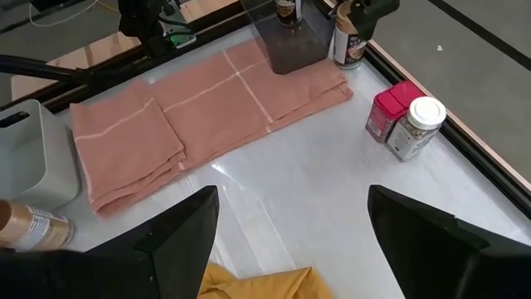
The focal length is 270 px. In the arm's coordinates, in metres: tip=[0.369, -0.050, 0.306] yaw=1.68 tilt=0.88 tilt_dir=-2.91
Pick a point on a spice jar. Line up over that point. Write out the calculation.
Spice jar: at (417, 125)
Spot straight below the gripper: (310, 270)
Offset right in the image ≈ 0.154 m
Offset up in the image ≈ 0.167 m
Image right, in the arm's axes = (cos(yaw), sin(yaw)) = (cos(1.68), sin(1.68)) = (-0.109, 0.994)
Image up, in the arm's axes = (-sin(yaw), cos(yaw)) = (-0.994, -0.109)
Move = offset right · image right + offset up · image up = 0.154 · (-0.109, 0.994) + 0.167 · (-0.994, -0.109) = (-0.183, 0.135) m
New position = tip + move = (0.369, -0.050) + (-0.183, 0.135) = (0.186, 0.085) m
Distance to move = √((-0.183)² + 0.135²) = 0.227 m
Lined up to begin with (within 0.02 m)? 0.227 ≥ 0.02, so no
